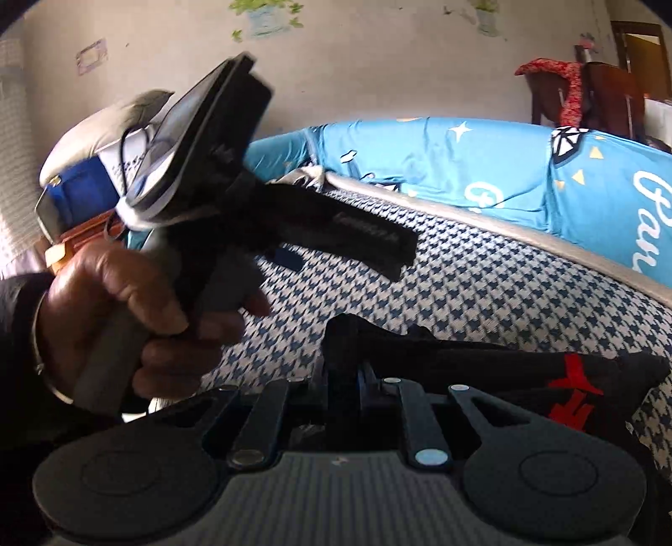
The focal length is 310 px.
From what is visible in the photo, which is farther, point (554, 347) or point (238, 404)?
point (554, 347)

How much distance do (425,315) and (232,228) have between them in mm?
233

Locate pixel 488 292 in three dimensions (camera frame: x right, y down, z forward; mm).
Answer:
(169, 1, 325)

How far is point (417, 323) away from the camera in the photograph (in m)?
0.317

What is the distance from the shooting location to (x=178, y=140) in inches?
4.45

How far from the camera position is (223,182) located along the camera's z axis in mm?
123

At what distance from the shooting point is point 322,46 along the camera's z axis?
1085 millimetres

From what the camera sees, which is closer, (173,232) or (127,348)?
(127,348)

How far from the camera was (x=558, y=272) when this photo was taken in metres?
0.320

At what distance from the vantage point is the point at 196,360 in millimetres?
141

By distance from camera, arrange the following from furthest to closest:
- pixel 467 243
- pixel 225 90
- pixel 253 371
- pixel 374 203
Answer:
pixel 374 203, pixel 467 243, pixel 253 371, pixel 225 90

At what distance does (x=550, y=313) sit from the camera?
0.894 ft

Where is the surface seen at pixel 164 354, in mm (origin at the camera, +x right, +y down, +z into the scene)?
(-80, 29, 125)

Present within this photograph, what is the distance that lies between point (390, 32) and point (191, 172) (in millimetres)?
1582

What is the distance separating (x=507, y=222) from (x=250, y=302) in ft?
1.383

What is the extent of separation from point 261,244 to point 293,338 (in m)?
0.183

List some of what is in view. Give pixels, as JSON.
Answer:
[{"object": "black garment", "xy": [483, 357]}]

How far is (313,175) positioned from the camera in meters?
0.806
